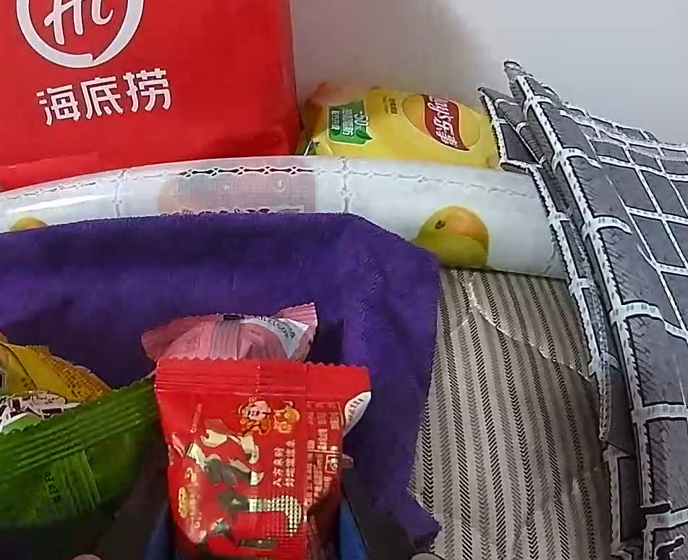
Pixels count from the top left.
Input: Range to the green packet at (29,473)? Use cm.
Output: 7.4 centimeters.
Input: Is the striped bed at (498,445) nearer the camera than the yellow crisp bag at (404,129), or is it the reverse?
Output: The striped bed.
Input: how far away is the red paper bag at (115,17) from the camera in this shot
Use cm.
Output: 19.4 centimeters.
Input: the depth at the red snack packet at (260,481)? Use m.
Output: 0.088 meters.
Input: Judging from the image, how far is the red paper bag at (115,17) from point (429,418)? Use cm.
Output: 26.4 centimeters.
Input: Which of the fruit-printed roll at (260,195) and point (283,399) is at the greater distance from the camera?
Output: The fruit-printed roll at (260,195).
